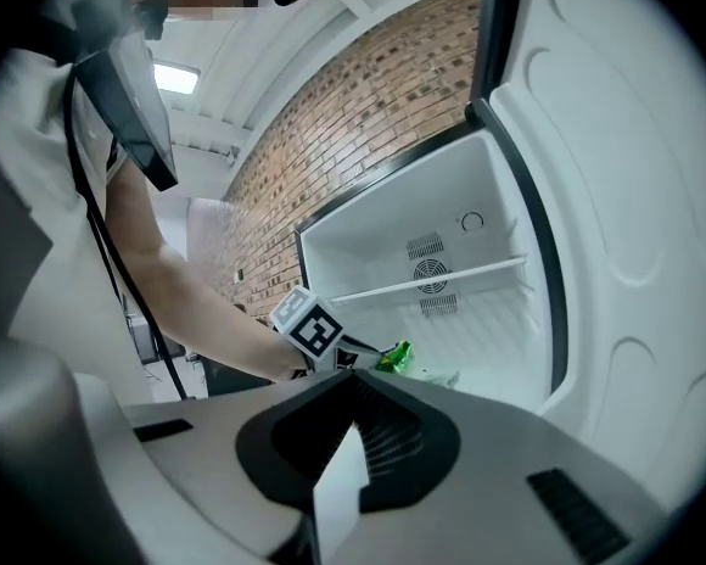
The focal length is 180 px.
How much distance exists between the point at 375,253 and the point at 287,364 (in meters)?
0.343

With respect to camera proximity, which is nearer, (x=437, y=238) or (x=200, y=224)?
(x=437, y=238)

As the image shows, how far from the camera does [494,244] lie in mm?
296

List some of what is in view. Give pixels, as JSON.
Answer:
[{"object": "open door", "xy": [625, 207]}]

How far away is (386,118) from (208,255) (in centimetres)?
302.6

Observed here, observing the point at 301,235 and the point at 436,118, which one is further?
the point at 436,118

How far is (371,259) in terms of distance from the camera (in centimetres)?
48.7

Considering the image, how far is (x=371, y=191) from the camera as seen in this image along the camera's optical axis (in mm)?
251

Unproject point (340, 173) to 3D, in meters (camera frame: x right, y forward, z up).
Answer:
(-0.054, 0.706, 0.464)

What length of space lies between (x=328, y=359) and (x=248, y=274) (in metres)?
1.436

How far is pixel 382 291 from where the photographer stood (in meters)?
0.301

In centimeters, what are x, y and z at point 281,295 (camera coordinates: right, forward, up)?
(-43.8, 108.6, -8.1)

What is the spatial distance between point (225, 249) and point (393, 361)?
215.6 centimetres

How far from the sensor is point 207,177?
1.484m

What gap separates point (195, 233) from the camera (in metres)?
2.693

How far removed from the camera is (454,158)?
0.186 m

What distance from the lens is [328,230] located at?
374 mm

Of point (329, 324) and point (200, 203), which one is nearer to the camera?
point (329, 324)
